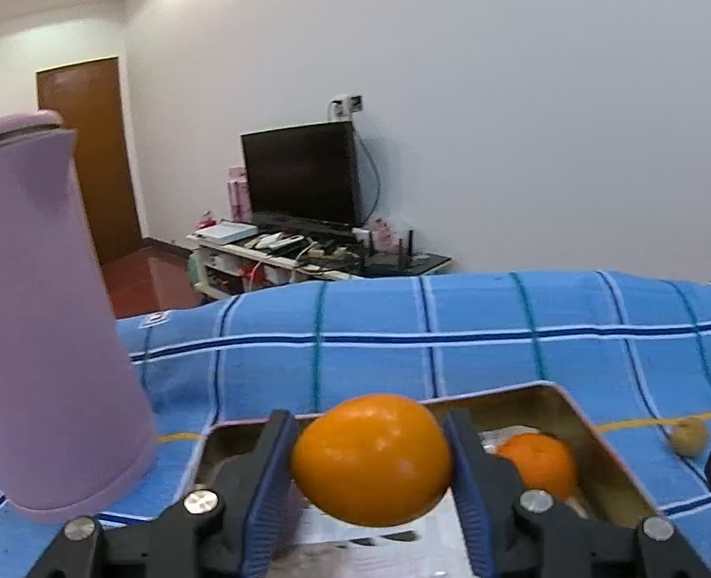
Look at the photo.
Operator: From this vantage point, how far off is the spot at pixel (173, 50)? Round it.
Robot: 2.6 meters.
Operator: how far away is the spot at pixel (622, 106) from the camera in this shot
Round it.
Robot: 1.0 meters.
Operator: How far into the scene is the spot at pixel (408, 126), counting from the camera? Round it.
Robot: 1.5 meters.
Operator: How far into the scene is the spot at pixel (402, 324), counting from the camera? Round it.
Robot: 0.3 meters.
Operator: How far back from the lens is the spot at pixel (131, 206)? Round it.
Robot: 3.8 meters.
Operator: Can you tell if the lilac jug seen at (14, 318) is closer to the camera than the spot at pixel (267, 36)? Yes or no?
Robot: Yes.
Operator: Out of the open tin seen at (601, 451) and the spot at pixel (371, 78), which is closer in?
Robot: The open tin seen at (601, 451).
